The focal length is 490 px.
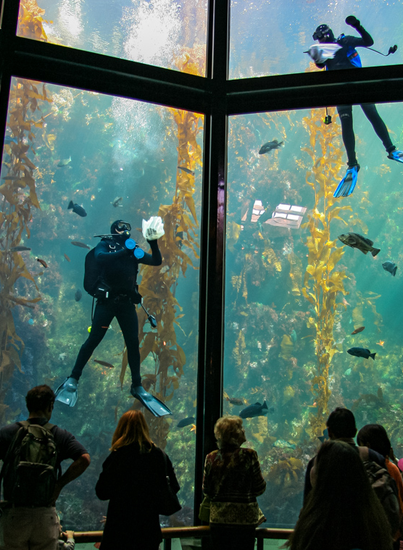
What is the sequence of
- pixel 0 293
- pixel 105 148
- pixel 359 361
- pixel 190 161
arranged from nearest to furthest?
pixel 0 293
pixel 190 161
pixel 105 148
pixel 359 361

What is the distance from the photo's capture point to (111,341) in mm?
4229

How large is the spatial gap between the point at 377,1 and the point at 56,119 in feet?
10.6

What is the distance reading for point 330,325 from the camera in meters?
5.71

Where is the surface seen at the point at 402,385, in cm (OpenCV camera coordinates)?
(398, 219, 943)

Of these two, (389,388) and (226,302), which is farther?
(389,388)

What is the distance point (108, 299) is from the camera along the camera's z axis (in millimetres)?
4274

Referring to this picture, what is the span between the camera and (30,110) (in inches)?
173

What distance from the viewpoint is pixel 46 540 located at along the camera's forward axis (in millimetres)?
2406

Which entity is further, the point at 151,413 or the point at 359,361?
the point at 359,361

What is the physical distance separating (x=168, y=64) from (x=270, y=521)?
526 centimetres

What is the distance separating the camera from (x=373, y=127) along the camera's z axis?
4.36 metres

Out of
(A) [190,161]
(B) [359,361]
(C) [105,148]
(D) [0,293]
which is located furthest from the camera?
(B) [359,361]

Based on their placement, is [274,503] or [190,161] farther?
[274,503]

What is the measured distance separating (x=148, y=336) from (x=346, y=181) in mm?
2260

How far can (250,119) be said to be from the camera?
16.1 ft

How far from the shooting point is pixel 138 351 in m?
4.31

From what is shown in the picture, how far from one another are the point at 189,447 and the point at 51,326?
163 cm

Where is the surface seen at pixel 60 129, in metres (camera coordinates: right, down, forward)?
(-1.45, -1.50, 5.18)

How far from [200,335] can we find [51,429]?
5.59 ft

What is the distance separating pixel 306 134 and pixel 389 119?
1995 mm

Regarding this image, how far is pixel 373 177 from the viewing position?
1259 cm

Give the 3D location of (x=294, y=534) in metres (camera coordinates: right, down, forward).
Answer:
(0.27, 0.76, 1.39)
